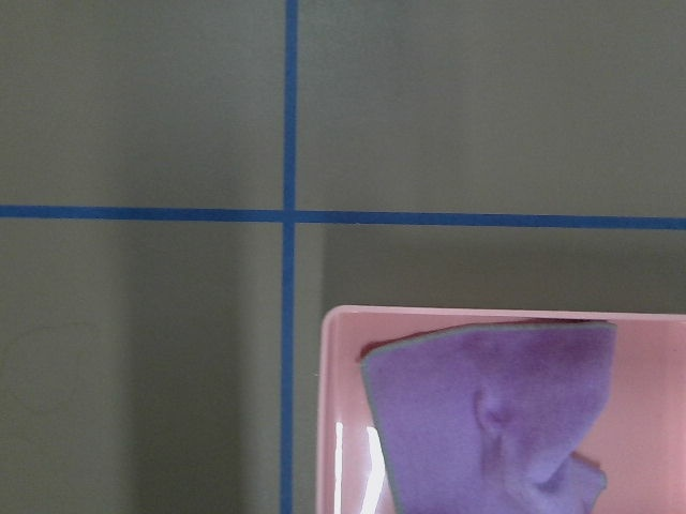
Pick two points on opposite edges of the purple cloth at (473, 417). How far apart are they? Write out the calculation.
Actual span: about 17.8 cm
Edge pixels: (374, 417), (595, 417)
Span in the image = 595 - 374 = 221 px
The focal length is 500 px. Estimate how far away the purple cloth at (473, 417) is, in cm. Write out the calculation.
Depth = focal length * actual span / span in the image = 500 * 17.8 / 221 = 40.3 cm
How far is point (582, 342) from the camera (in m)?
0.405
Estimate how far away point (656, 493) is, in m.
0.411
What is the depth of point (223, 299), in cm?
41.1
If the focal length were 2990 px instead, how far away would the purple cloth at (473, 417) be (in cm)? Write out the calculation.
Depth = focal length * actual span / span in the image = 2990 * 17.8 / 221 = 240.8 cm
